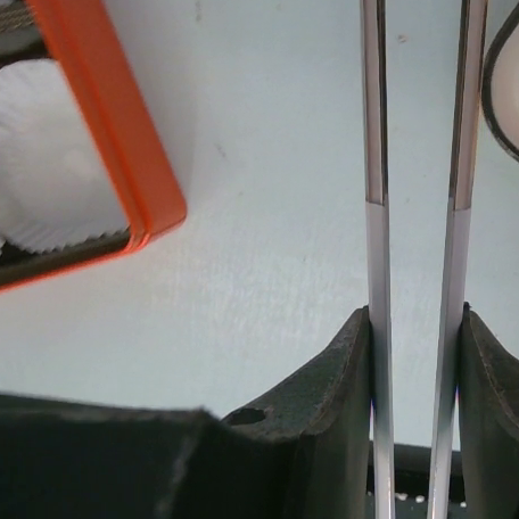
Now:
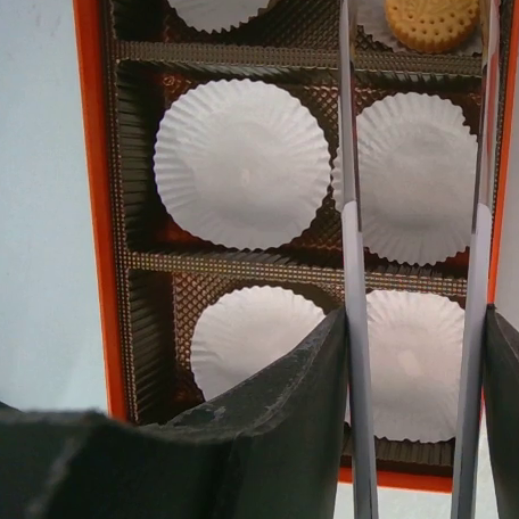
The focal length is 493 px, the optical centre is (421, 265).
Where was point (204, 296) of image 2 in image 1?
out of view
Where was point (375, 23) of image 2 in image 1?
out of view
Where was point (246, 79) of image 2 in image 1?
out of view
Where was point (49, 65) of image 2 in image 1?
out of view
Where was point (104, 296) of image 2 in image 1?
out of view
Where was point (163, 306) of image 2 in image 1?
out of view
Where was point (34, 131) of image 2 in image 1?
out of view
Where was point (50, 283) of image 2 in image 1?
out of view
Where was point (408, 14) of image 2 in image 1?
out of view
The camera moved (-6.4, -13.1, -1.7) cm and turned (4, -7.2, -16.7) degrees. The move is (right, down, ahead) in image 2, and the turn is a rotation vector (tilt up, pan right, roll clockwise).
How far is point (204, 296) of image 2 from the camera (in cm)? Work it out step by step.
In image 1: out of view, so can't triangulate
Estimated depth ≈ 29.3 cm
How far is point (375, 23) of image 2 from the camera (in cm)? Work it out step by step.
In image 1: out of view, so can't triangulate
Estimated depth ≈ 24.1 cm
